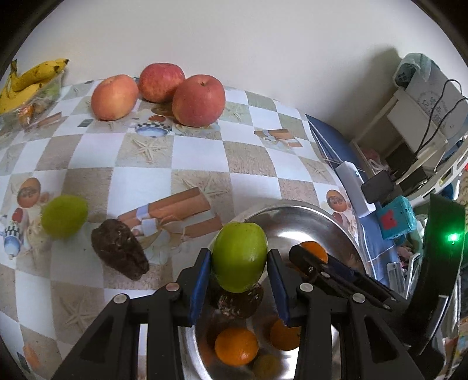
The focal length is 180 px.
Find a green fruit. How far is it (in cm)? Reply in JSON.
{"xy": [239, 248], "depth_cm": 10.5}
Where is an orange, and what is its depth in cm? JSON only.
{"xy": [236, 346], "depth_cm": 10.6}
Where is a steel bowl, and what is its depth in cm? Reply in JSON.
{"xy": [288, 223], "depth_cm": 19.5}
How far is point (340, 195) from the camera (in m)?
0.268
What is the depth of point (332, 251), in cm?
20.8
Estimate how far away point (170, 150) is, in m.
0.194
